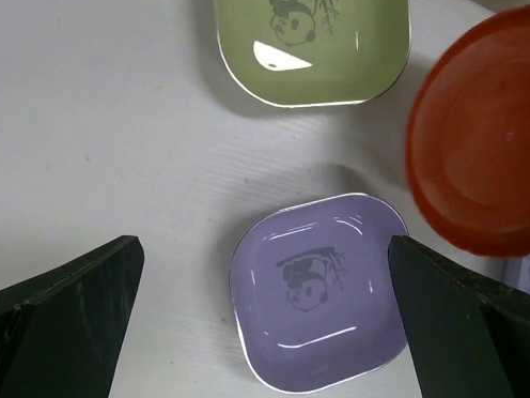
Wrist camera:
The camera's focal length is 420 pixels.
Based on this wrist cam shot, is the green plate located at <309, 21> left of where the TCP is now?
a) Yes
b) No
b)
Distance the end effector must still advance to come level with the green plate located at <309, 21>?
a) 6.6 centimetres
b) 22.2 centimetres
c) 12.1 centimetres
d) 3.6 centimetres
b)
